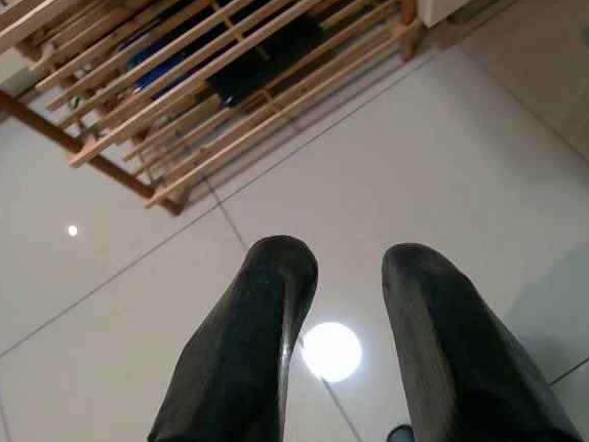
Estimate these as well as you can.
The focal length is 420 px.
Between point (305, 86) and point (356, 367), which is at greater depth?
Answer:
Point (305, 86)
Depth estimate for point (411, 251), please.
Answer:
8.8 cm
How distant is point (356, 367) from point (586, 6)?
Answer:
84.8 cm
